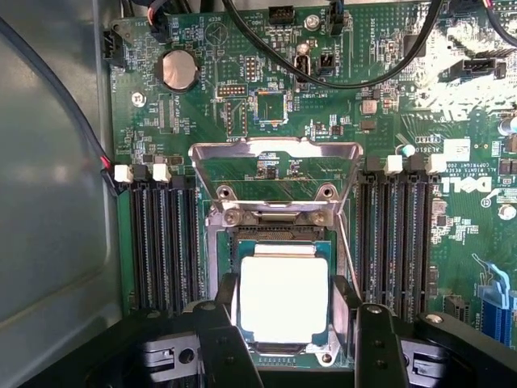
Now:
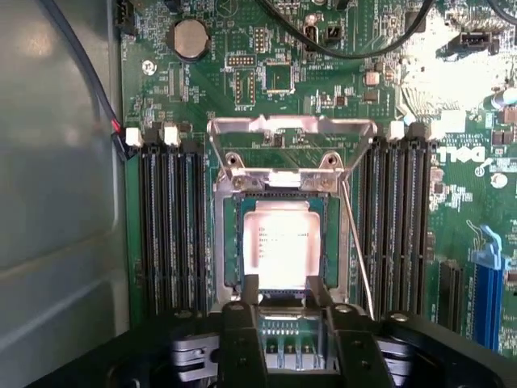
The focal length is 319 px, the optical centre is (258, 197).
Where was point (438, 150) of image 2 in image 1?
[440, 181]
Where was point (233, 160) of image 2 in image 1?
[225, 193]
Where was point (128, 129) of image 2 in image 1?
[116, 166]
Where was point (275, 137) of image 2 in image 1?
[269, 169]
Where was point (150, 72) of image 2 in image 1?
[140, 104]
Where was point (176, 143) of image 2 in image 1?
[165, 179]
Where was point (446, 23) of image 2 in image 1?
[448, 47]
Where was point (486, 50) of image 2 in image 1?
[492, 74]
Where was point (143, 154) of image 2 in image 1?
[133, 189]
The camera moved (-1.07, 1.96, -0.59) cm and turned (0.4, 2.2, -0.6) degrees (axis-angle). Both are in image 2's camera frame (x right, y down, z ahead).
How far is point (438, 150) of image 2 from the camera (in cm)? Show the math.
Same point in image 1: (440, 181)
Lens distortion: small
With the camera's turn undone = (440, 181) rotated by (-0.4, -2.2, 0.6) degrees = (424, 185)
Shift in y = 185 - 150 = 35 px
Pixels from centre = 185 - 197 = -12 px
Depth = (focal length * move down - pixels from centre * move ahead) / shift = (319 * 1.96 - (-12) * (-0.59)) / 35 = (625.24 - 7.08) / 35 = 618.16 / 35 = 17.7 cm
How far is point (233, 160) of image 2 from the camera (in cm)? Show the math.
Same point in image 1: (225, 193)
Lens distortion: small
With the camera's turn undone = (225, 193) rotated by (-0.4, -2.2, 0.6) degrees = (213, 195)
Shift in y = 195 - 160 = 35 px
Pixels from centre = 195 - 197 = -2 px
Depth = (focal length * move down - pixels from centre * move ahead) / shift = (319 * 1.96 - (-2) * (-0.59)) / 35 = (625.24 - 1.18) / 35 = 624.06 / 35 = 17.8 cm
